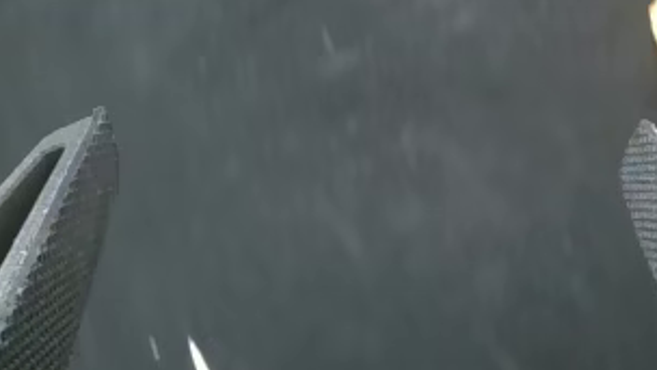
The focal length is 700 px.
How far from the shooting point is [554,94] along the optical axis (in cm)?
33.9

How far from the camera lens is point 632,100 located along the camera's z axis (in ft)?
1.086

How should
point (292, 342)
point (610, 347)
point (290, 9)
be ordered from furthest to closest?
point (290, 9) > point (292, 342) > point (610, 347)

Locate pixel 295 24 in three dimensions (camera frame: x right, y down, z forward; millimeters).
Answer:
(-19, -88, 385)

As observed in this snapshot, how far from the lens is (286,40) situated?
0.382 meters

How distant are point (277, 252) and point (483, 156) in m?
0.106

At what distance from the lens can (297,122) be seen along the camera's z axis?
1.176ft

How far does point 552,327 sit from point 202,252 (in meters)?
0.162

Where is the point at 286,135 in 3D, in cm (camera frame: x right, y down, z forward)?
(-2.1, -2.5, 35.6)

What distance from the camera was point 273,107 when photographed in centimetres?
36.5

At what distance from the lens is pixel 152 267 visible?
0.337m

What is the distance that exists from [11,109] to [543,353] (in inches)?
12.17

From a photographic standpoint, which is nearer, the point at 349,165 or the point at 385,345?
the point at 385,345

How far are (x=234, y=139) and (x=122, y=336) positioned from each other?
0.111 meters

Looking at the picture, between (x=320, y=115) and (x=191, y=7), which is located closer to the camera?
(x=320, y=115)

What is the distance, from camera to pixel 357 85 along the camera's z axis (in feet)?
1.185

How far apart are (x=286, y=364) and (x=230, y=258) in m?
0.058

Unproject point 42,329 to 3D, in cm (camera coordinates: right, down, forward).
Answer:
(-3.9, 2.0, 9.6)

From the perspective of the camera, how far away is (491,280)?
1.004ft

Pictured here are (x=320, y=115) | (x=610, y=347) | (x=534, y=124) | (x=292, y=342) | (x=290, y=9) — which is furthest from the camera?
(x=290, y=9)

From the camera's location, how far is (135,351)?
321mm

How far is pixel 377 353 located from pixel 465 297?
0.045m

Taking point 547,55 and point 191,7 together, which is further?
point 191,7
